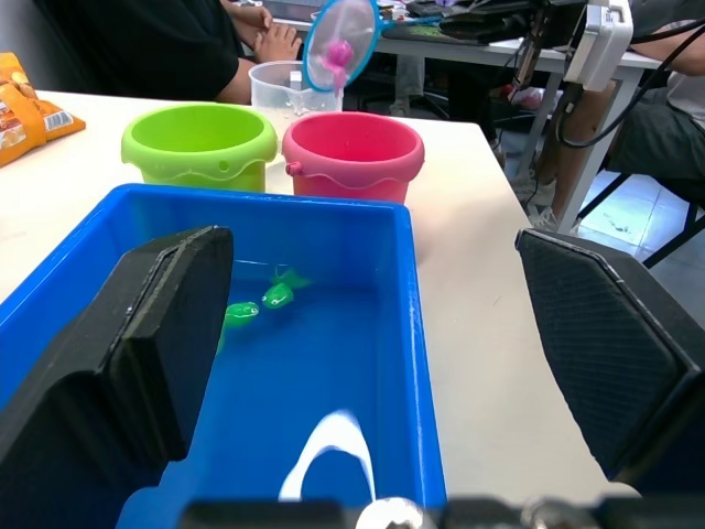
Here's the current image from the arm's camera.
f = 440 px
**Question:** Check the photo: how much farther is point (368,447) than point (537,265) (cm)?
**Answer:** about 12.0 centimetres

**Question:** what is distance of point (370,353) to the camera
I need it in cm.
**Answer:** about 26.6 centimetres

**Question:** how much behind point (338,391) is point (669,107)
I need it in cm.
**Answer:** about 97.9 centimetres

